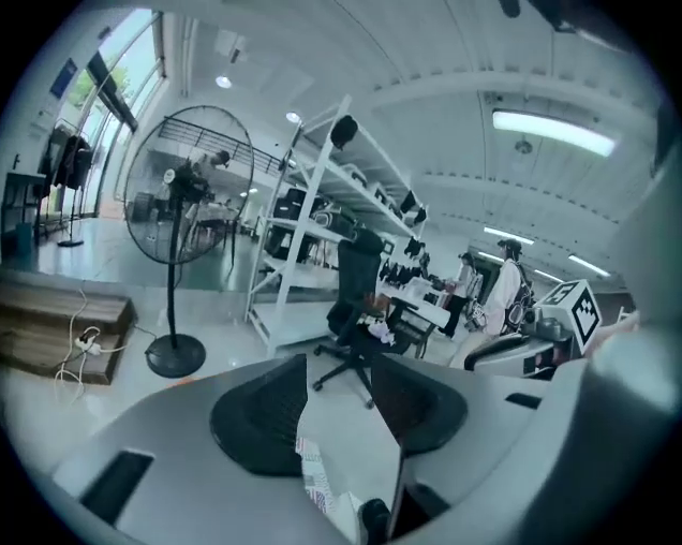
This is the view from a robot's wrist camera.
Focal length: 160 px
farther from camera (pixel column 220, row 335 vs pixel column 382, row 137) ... Pixel column 382, row 137.
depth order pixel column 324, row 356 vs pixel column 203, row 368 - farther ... Pixel column 324, row 356.
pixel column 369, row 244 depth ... 1.3m.
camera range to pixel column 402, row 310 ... 1.3m.
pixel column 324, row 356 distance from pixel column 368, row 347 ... 0.7m.
